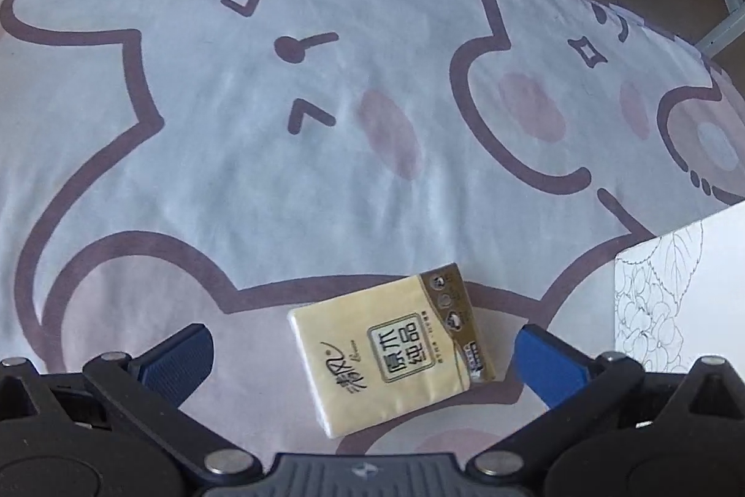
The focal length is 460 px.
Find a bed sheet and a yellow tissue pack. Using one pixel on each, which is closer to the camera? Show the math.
Bed sheet: at (223, 113), depth ≈ 21.6 cm
Yellow tissue pack: at (393, 348), depth ≈ 17.3 cm
Compare the depths: 17.3 < 21.6
Closer: yellow tissue pack
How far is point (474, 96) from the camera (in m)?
0.251
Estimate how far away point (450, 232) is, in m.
0.221
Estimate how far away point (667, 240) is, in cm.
19.6
